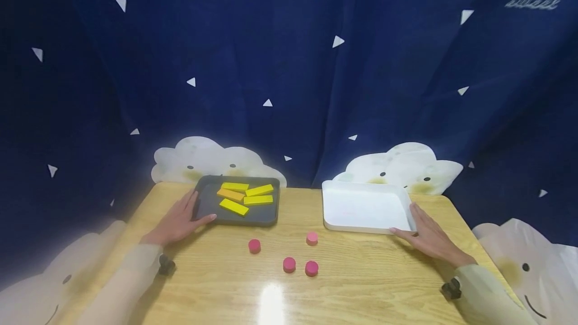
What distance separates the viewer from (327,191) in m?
0.688

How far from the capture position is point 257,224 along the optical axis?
627 millimetres

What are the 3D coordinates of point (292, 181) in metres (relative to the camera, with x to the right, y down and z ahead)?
(0.020, 0.074, 0.730)

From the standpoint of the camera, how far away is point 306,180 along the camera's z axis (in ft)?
2.348

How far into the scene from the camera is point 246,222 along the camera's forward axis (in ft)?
2.058

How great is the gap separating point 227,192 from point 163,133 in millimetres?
267

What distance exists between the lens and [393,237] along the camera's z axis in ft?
1.945

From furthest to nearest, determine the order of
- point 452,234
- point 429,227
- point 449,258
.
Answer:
point 452,234, point 429,227, point 449,258

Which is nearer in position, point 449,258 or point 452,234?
point 449,258

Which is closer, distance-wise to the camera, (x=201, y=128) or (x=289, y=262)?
(x=289, y=262)

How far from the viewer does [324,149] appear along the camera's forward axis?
0.607 m

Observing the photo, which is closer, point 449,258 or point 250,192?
point 449,258

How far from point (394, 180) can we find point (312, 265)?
0.401 metres

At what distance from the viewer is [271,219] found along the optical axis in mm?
636

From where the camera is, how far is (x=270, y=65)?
0.465 m

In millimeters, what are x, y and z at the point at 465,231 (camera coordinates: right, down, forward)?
(510, 220, 615)

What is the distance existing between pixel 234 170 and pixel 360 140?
404 mm

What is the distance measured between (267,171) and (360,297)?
17.20 inches

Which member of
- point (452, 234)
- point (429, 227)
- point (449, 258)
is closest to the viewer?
point (449, 258)

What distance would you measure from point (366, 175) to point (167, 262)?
59.4 cm

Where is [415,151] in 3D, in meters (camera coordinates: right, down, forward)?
(0.366, -0.034, 0.613)

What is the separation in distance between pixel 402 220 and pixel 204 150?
2.066 ft

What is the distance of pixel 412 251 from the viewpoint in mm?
567
